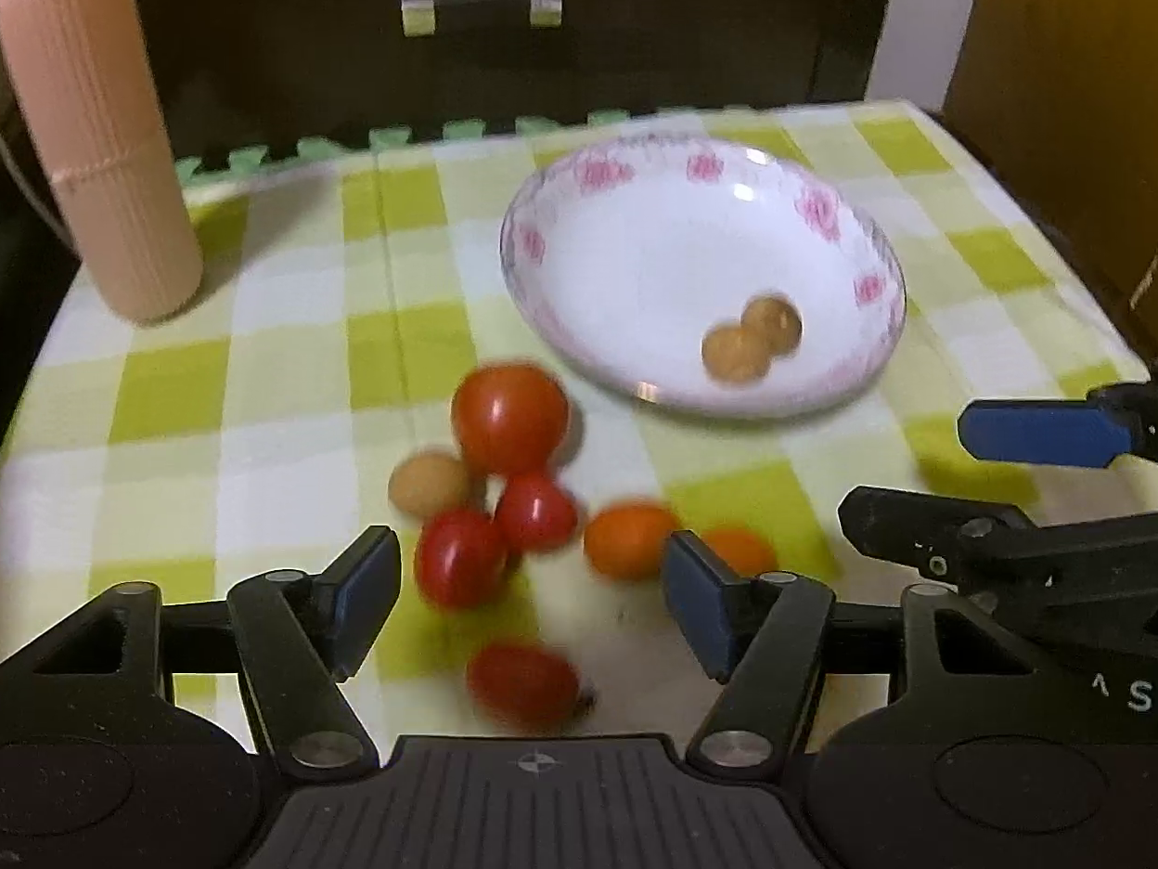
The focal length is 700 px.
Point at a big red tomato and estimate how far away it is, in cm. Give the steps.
Position in the image: (509, 416)
Endpoints: (453, 428), (570, 409)
Span in the image = sqrt((570 - 453)^2 + (428 - 409)^2) = 119 px
Actual span ≈ 4.2 cm
Distance from the camera = focal length * actual span / span in the image = 700 * 4.2 / 119 = 24.7 cm
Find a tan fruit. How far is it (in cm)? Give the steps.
Position in the image: (428, 486)
Endpoints: (388, 499), (466, 468)
Span in the image = sqrt((466 - 388)^2 + (499 - 468)^2) = 84 px
Actual span ≈ 2.9 cm
Distance from the camera = focal length * actual span / span in the image = 700 * 2.9 / 84 = 24.2 cm
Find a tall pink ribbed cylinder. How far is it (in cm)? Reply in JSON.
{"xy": [92, 119], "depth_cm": 21.9}
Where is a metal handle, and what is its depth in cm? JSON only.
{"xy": [482, 6], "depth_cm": 34.7}
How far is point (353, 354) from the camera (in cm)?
29.8
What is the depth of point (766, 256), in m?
0.331
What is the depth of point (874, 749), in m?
0.056
